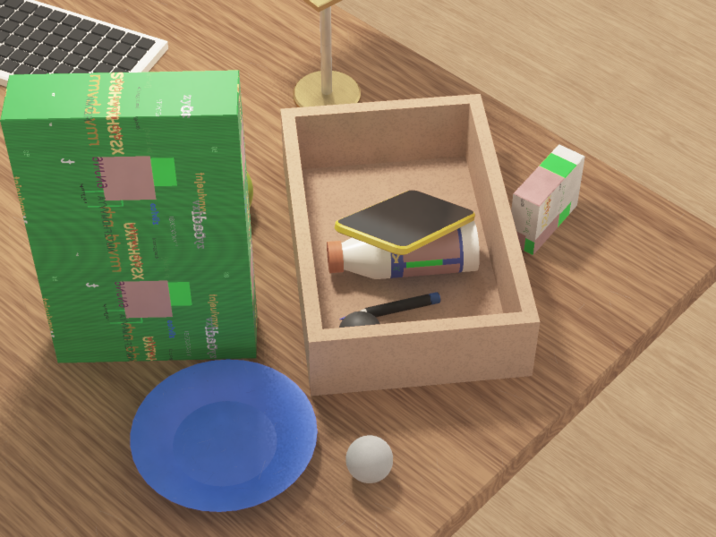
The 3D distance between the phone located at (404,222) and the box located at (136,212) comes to 0.26 metres.
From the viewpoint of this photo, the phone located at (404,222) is 1.31 metres away.
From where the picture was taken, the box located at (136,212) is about 1.18 metres away.
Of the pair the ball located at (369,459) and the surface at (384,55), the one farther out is the surface at (384,55).
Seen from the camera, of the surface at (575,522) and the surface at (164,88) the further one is the surface at (575,522).
